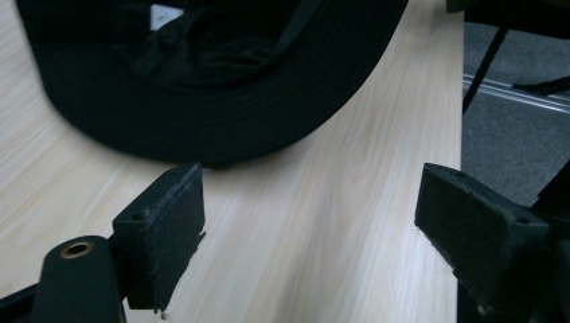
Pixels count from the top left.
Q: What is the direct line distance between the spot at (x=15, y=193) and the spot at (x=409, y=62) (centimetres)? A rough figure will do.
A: ~33 cm.
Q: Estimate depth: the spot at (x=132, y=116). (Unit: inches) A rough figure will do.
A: ~9 in.
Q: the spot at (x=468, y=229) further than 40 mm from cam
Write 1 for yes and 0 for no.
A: 1
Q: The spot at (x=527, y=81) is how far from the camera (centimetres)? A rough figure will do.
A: ~127 cm.
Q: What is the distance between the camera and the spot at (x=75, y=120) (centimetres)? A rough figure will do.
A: ~22 cm.
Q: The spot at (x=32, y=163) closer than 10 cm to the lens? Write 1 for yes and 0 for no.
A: 0
